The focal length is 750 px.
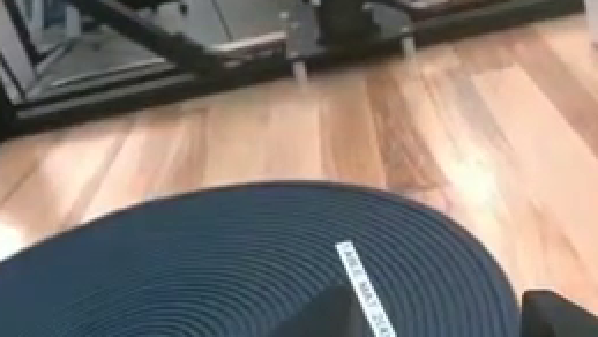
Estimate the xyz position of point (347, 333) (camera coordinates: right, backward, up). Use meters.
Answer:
(0.006, -0.089, -0.020)

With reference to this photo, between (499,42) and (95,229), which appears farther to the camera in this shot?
(499,42)

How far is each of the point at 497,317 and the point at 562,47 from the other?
1.229 ft

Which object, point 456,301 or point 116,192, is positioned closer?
point 456,301

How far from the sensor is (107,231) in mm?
530

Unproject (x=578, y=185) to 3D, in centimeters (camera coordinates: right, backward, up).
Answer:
(16.6, -43.2, -1.0)

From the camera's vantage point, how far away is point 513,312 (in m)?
0.343

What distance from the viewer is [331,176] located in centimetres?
52.3

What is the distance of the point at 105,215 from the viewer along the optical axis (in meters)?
0.555

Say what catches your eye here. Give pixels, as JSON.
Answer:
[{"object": "strip", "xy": [365, 291]}]

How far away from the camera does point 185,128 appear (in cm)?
68.2

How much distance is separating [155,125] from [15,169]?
0.422ft

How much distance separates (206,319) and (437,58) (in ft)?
1.262

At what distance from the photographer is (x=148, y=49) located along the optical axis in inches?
28.95

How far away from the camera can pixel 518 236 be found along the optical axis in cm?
40.1

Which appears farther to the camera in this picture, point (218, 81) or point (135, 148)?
point (218, 81)

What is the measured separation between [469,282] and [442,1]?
0.481 m

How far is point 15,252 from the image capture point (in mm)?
539
